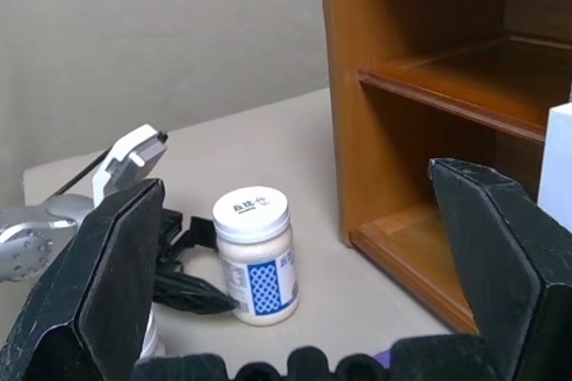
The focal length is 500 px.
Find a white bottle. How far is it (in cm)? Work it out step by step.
Pixel: (250, 217)
Edge pixels: (247, 187), (267, 323)
Apparent size = √((267 - 247)² + (323 - 187)²) = 137 px
True size ≈ 10.8 cm
Depth = focal length × true size / apparent size = 500 × 10.8 / 137 = 39.4 cm
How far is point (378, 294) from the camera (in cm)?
41.6
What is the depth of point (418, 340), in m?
0.063
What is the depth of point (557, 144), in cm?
25.1
